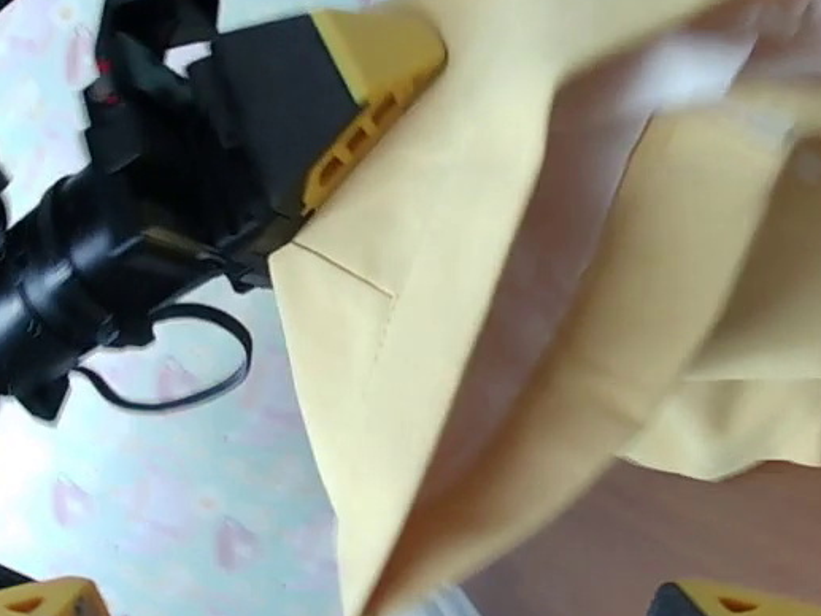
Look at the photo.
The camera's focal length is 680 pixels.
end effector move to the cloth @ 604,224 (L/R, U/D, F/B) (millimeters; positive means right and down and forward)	(+46, -25, +84)
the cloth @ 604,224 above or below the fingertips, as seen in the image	above
